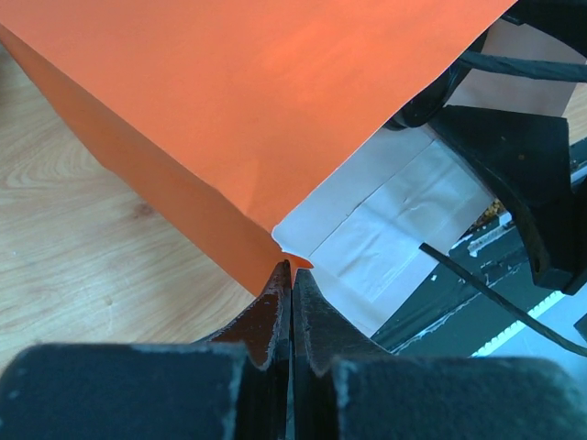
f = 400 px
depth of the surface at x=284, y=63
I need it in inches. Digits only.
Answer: 4.3
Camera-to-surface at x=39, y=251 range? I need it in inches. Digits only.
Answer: 11.5
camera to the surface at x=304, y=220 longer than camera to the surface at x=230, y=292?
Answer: no
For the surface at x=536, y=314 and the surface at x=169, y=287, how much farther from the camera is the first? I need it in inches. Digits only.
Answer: 5.6
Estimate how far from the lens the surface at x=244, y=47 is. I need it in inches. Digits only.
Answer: 4.5
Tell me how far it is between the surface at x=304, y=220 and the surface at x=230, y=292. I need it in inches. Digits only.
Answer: 5.6
